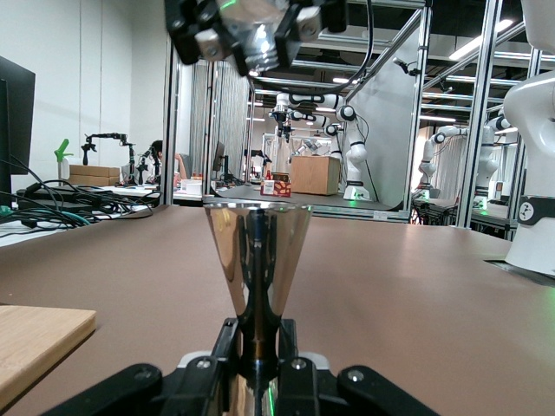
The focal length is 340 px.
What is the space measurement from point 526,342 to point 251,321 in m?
0.361

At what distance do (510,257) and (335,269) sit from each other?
1.276ft

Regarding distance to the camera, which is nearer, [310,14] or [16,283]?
[310,14]

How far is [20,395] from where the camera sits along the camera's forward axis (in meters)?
0.216

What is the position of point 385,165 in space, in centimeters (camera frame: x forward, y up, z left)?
(238.7, 32.6, -74.6)

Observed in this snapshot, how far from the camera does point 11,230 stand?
0.709 m

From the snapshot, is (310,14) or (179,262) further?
(179,262)

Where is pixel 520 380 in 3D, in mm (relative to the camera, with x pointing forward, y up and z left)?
(280, -141, -202)

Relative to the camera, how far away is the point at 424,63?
1844mm

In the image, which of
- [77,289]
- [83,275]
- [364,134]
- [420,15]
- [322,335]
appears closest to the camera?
[322,335]

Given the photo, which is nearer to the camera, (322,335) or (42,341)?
(42,341)

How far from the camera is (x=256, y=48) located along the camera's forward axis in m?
0.357

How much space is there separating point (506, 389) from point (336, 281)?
0.900 feet

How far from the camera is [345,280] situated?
52.4 centimetres

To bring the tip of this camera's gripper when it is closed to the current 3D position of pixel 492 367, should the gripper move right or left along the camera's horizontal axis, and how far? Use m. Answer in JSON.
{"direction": "right", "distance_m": 0.199}

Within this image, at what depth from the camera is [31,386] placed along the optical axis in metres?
0.226

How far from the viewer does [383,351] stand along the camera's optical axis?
1.021 ft

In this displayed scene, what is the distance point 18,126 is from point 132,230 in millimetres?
490

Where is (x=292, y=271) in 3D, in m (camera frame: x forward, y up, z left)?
(0.128, -0.023, -0.005)

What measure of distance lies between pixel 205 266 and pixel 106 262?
152 millimetres

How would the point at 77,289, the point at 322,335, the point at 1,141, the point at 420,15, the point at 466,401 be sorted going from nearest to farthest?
the point at 466,401, the point at 322,335, the point at 77,289, the point at 1,141, the point at 420,15

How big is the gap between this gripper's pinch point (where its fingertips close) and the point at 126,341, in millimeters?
186

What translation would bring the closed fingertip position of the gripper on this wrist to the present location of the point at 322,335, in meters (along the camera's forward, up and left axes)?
(0.169, -0.061, -0.052)

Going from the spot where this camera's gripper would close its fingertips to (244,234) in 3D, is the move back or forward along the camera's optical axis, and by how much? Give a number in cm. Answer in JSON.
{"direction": "back", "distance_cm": 5.2}

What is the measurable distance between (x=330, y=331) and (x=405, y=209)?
171.7 centimetres

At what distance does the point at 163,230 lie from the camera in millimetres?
811

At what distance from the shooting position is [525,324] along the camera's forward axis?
0.398m
